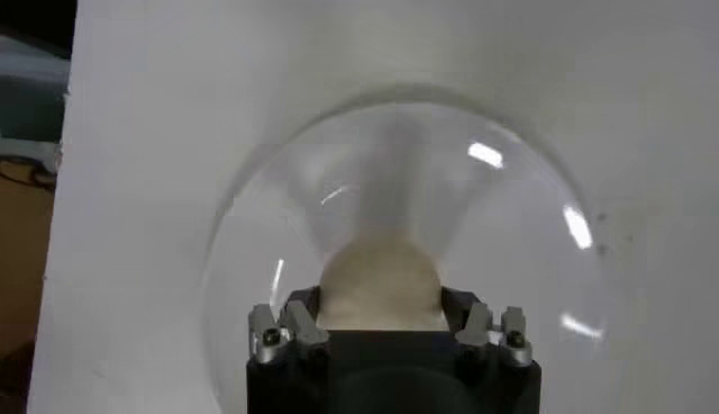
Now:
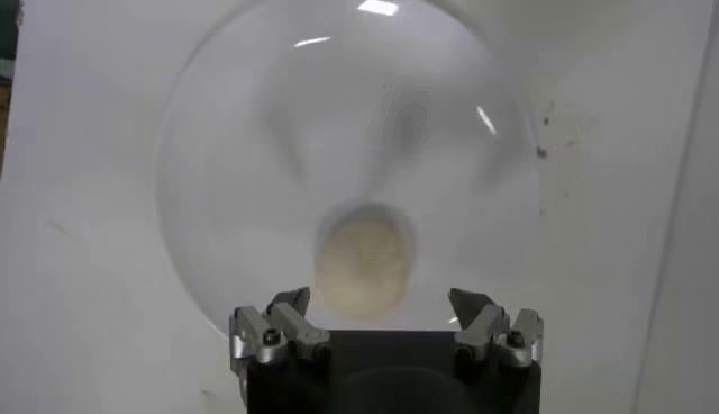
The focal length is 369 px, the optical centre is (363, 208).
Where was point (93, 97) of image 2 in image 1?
[132, 233]
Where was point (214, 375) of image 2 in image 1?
out of view
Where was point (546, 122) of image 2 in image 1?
[602, 218]
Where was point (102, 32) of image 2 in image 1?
[140, 165]
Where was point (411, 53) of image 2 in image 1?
[462, 163]
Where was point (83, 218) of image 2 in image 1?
[124, 362]
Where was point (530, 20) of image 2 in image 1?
[579, 115]
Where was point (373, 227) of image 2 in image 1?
hidden
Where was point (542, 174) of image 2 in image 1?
[603, 273]
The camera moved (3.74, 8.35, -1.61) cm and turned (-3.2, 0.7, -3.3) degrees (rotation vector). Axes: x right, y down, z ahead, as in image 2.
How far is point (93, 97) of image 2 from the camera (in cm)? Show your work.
In image 1: (132, 233)
Lens distortion: small
With the camera's turn undone = (132, 233) rotated by (3.2, -0.7, 3.3) degrees = (125, 199)
Parallax in y = 199 - 97 = 102 px
Pixels from centre = 199 - 208 = -9 px
Depth = (focal length * move down - pixels from centre * move ahead) / parallax = (369 * 8.35 - (-9) * (-1.61)) / 102 = (3081.15 - 14.49) / 102 = 3066.66 / 102 = 30.1 cm
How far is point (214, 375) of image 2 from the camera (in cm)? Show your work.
In image 1: out of view, so can't triangulate
Estimated depth ≈ 32.0 cm
